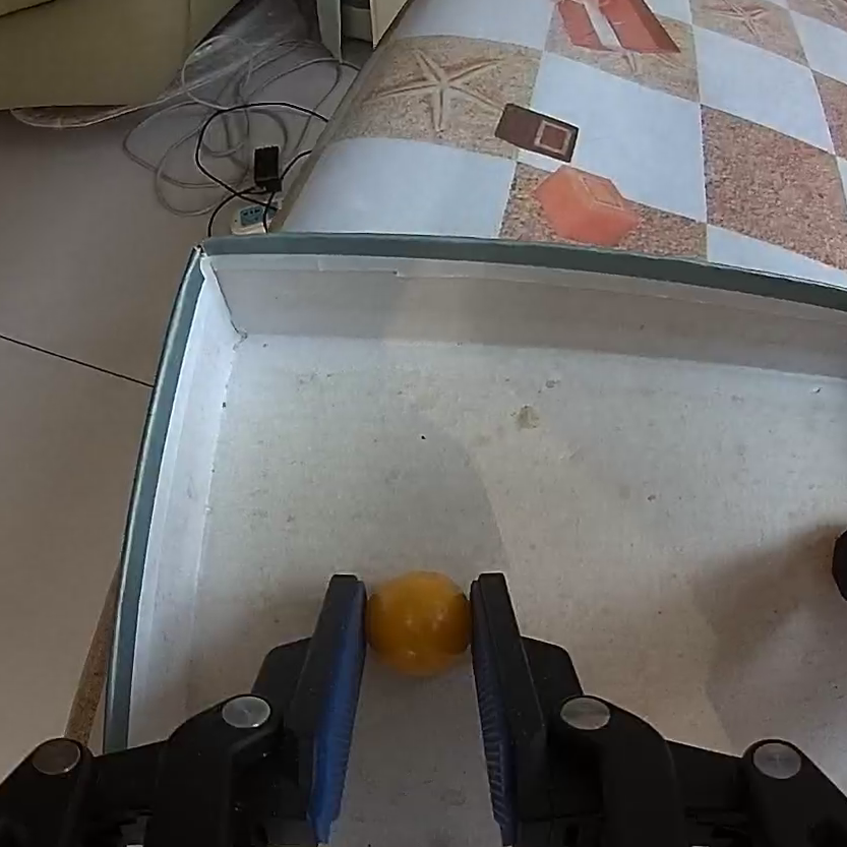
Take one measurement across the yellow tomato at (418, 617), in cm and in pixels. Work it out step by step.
True span ≈ 2.0 cm
Edge pixels: (418, 571), (418, 674)
Span in pixels = 674 − 571 = 103 px
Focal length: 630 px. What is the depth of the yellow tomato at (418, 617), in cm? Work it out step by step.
Distance = focal length × true span ÷ span in pixels = 630 × 2.0 ÷ 103 = 12.2 cm
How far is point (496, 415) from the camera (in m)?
0.146
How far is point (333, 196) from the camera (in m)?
0.177
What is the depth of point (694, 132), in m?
0.194
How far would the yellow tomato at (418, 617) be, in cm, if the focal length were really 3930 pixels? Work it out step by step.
Distance = focal length × true span ÷ span in pixels = 3930 × 2.0 ÷ 103 = 76.3 cm
